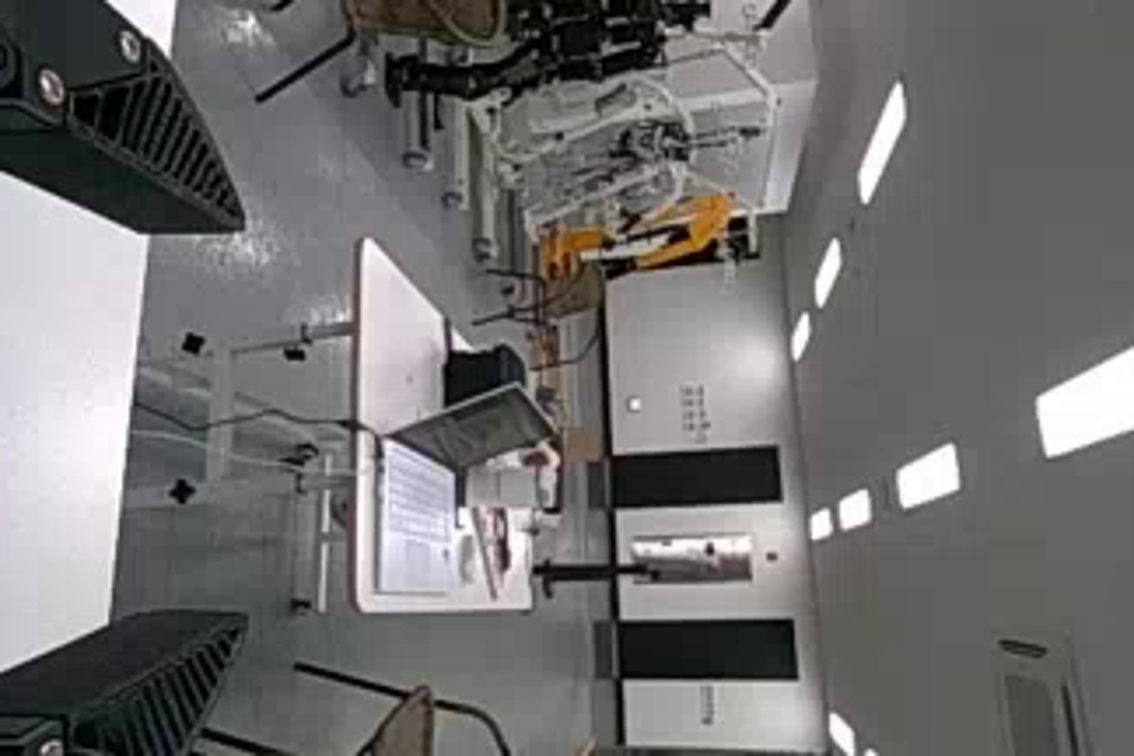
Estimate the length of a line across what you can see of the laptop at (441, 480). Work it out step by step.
Real size ≈ 34.4 cm
Edge pixels: (378, 580), (498, 391)
Size in the image = sqrt((498 - 378)^2 + (580 - 391)^2) = 224 px
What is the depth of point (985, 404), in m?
4.03
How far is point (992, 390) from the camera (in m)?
3.95
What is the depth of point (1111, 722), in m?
3.05
